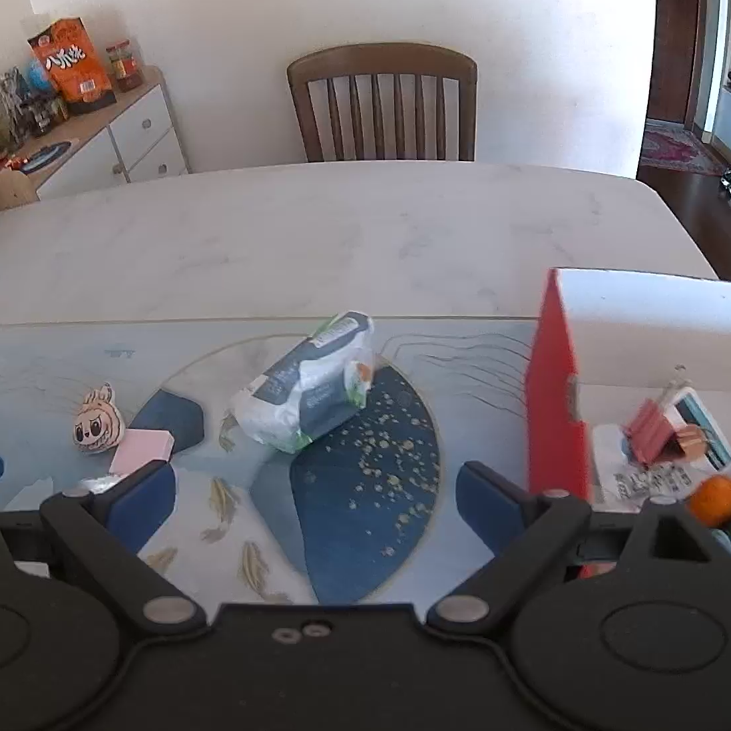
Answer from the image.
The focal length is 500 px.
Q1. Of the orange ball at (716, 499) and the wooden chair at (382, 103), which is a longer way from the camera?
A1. Looks like the wooden chair.

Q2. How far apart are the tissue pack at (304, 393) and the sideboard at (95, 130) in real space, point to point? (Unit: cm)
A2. About 92.5 centimeters.

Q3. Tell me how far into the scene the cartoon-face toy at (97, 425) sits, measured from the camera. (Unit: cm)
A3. Around 35.5 centimeters.

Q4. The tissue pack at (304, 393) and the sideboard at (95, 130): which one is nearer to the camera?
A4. Should be the tissue pack.

